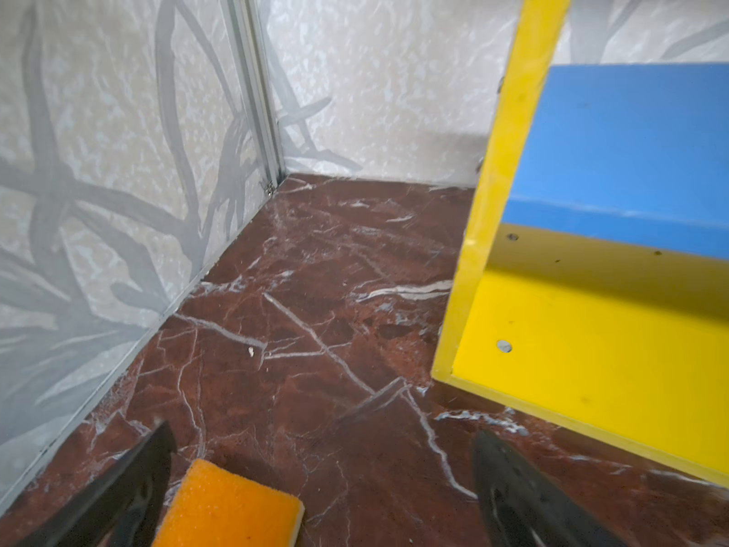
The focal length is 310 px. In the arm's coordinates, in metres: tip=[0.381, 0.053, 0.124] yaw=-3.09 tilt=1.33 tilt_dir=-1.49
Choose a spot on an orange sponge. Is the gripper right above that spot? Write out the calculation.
Orange sponge: pixel (223, 509)
Going straight down, the gripper lands at: (339, 541)
Offset right in the picture ≈ -0.063 m
Offset up in the picture ≈ 0.010 m
Picture right, in the arm's axes = (cos(yaw), sin(yaw)) = (cos(-3.09), sin(-3.09)) = (-0.999, -0.052)
Picture up, in the arm's axes = (-sin(yaw), cos(yaw)) = (0.052, -0.999)
Move = offset right × picture right + offset up × picture up = -0.063 × (-0.999, -0.052) + 0.010 × (0.052, -0.999) = (0.063, -0.007) m
Goal = tip + move = (0.381, 0.053) + (0.063, -0.007) = (0.444, 0.046) m
Length of the move = √(0.063² + (-0.007)²) = 0.063 m
Lined up (within 0.02 m)? 0.063 ≥ 0.02, so no
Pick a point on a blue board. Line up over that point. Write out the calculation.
Blue board: pixel (639, 164)
Going straight down, the gripper lands at: (339, 541)
Offset right in the picture ≈ 0.143 m
Offset up in the picture ≈ 0.089 m
Picture right, in the arm's axes = (cos(yaw), sin(yaw)) = (cos(-3.09), sin(-3.09)) = (-0.999, -0.052)
Picture up, in the arm's axes = (-sin(yaw), cos(yaw)) = (0.052, -0.999)
Move = offset right × picture right + offset up × picture up = 0.143 × (-0.999, -0.052) + 0.089 × (0.052, -0.999) = (-0.138, -0.096) m
Goal = tip + move = (0.381, 0.053) + (-0.138, -0.096) = (0.243, -0.043) m
Length of the move = √((-0.138)² + (-0.096)²) = 0.168 m
Lined up before moving (within 0.02 m)? 0.168 ≥ 0.02, so no
